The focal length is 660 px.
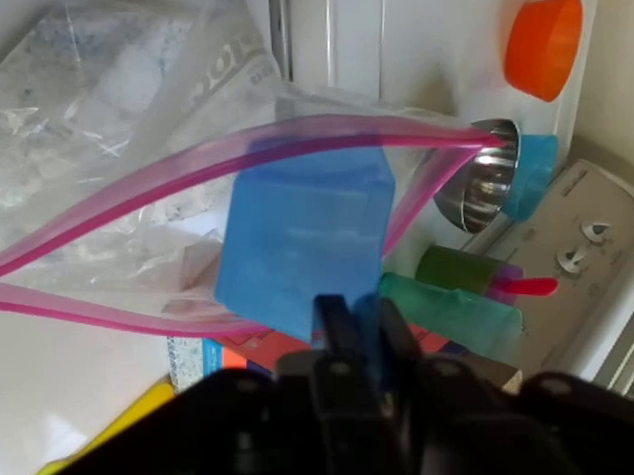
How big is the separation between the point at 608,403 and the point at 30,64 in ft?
0.99

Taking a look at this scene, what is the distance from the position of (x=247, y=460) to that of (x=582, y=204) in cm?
102.8

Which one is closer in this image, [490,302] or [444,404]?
[444,404]

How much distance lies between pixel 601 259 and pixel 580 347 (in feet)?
0.59

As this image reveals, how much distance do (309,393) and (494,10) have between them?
71.5cm

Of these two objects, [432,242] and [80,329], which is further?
[432,242]

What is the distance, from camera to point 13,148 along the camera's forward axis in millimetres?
321

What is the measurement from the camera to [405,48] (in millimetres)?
630

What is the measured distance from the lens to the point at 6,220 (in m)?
0.33

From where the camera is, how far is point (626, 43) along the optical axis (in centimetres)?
110.1

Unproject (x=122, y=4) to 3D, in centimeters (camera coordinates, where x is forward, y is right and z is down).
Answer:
(35.7, -10.6, -12.7)

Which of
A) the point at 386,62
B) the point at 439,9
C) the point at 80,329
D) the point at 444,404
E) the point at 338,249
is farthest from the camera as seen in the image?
the point at 439,9

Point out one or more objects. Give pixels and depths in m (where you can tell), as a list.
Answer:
- translucent blue scoop [304,232]: 0.183 m
- clear zip bag [80,96]

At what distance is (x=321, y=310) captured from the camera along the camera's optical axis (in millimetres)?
159

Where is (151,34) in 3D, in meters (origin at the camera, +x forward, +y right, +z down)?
(0.373, -0.094, -0.115)

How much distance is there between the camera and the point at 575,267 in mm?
960

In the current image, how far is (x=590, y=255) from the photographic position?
0.99 meters

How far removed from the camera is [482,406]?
4.59 inches
